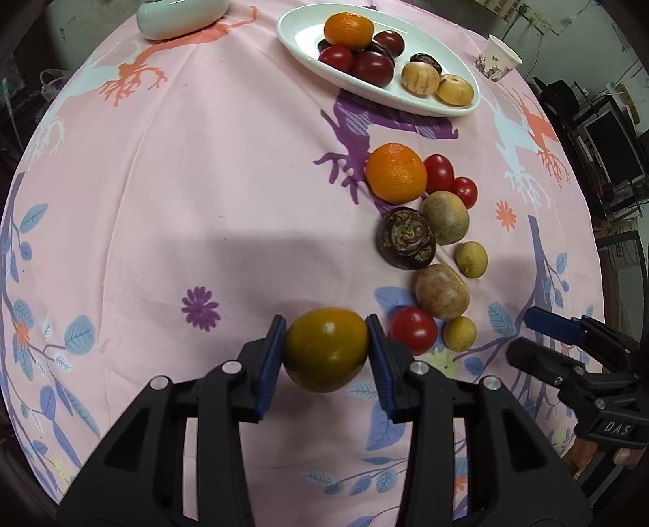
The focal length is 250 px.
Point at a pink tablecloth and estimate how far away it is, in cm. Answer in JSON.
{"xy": [170, 193], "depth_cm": 14.8}
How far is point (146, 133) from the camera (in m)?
0.151
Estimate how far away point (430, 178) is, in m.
0.176
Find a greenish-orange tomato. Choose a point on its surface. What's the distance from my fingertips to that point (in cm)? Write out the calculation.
Where the fingertips would meet: pixel (324, 323), depth ≈ 13.1 cm
Greenish-orange tomato: pixel (326, 349), depth ≈ 9.5 cm
Ahead = object depth - fingertip depth = 9.5 - 13.1 = -3.6 cm
Right of the fingertips ≈ 0.1 cm
Down from the fingertips ≈ 0.2 cm
Total distance = √(ahead² + right² + down²) = √((-3.6)² + 0.1² + 0.2²) = 3.6 cm
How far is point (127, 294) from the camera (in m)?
0.127
